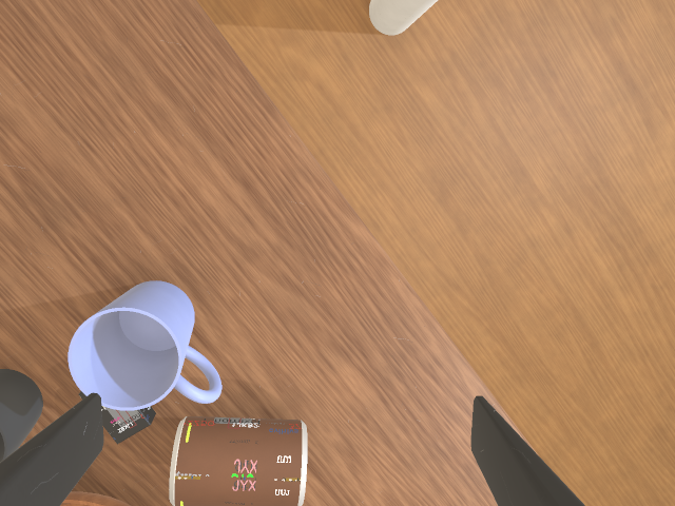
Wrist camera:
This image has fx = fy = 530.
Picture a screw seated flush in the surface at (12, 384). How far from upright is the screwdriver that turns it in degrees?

86

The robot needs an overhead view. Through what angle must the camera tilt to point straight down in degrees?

13

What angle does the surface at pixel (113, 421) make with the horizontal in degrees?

0

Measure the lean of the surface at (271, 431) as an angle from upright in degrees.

14

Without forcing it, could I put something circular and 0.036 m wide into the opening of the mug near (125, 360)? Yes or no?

Yes.

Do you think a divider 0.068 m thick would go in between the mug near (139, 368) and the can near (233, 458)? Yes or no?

No.

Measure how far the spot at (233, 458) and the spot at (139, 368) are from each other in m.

0.107

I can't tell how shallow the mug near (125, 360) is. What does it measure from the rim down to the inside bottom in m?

0.093

